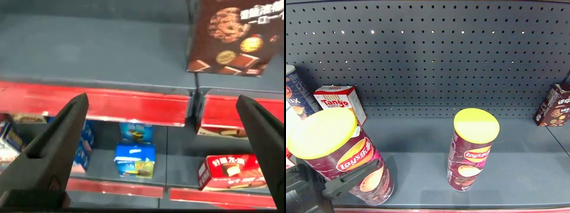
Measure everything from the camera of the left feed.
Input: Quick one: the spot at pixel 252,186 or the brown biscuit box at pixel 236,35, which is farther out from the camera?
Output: It's the spot at pixel 252,186.
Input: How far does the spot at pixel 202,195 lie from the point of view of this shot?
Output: I'd estimate 513mm.
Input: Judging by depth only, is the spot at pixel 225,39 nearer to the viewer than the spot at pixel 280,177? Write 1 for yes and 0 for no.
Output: 0
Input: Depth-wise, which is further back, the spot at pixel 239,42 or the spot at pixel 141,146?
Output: I think the spot at pixel 141,146.
